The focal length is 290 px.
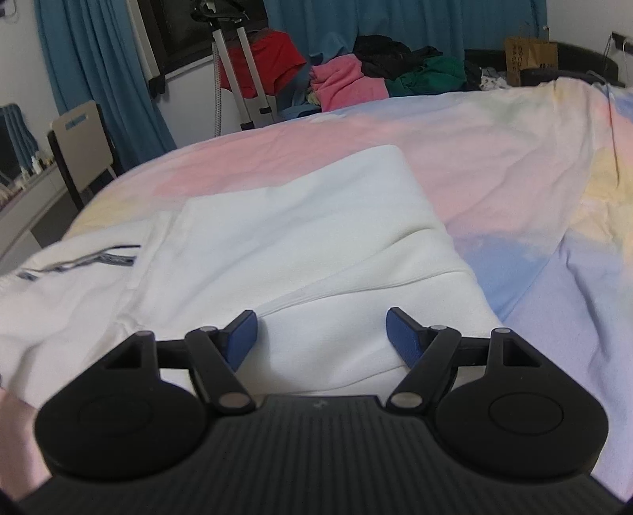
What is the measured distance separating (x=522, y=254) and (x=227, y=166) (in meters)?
0.404

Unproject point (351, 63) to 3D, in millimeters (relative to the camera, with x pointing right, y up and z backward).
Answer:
(146, 908, -1232)

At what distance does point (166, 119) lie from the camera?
1570mm

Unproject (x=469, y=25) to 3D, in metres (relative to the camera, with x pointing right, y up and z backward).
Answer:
(0.897, 1.353, -1.230)

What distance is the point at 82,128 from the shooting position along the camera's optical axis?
938 mm

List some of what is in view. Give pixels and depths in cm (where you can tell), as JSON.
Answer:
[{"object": "white garment", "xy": [301, 238]}, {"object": "bed", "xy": [495, 159], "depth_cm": 31.4}]

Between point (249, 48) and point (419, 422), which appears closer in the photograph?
point (419, 422)

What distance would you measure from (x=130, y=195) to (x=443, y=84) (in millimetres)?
1113

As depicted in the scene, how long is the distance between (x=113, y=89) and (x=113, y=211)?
1.552 metres

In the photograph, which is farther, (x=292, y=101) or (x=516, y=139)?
(x=292, y=101)

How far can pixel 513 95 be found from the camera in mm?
465

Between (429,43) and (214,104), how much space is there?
4.405 feet

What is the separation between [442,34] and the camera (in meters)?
1.294

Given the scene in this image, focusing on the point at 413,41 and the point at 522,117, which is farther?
the point at 413,41

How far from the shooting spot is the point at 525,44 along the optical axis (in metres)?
0.963

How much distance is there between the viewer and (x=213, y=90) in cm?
149.8

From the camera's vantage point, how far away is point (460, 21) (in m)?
1.201

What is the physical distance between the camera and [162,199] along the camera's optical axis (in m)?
0.402
